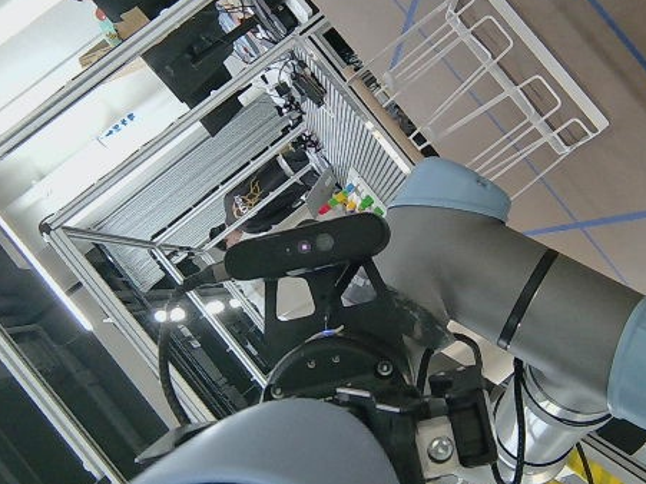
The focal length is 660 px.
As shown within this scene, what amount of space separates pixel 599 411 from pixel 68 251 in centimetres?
178.7

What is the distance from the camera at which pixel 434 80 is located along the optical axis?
107.6cm

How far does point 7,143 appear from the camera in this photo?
1.358 m

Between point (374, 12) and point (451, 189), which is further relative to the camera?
point (374, 12)

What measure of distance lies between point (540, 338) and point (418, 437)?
0.213 metres

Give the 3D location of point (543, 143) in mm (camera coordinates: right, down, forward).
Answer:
(295, -131, 865)

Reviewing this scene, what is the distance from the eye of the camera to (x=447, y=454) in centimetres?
23.5

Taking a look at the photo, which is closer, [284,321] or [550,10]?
[284,321]

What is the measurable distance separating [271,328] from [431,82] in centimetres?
81.4

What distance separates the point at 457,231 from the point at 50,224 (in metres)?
1.806

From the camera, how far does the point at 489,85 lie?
896 millimetres

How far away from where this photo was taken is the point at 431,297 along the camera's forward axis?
45.0 centimetres

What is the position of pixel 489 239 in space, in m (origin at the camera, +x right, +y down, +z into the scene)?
(0.112, -0.001, 0.440)

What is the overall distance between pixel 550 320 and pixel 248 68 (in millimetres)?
1741

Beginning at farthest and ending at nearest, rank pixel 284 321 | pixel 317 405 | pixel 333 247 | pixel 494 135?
1. pixel 494 135
2. pixel 284 321
3. pixel 333 247
4. pixel 317 405

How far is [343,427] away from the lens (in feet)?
0.531

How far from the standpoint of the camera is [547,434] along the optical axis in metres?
0.536

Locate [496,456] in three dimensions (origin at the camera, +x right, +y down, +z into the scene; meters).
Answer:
(0.061, 0.076, 0.233)

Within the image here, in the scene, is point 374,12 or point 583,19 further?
point 374,12

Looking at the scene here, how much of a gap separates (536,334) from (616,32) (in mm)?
314

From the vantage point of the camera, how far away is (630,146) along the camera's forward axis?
68.5 centimetres

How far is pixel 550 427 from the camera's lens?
1.724 feet

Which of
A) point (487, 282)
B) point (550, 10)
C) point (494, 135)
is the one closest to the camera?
point (487, 282)
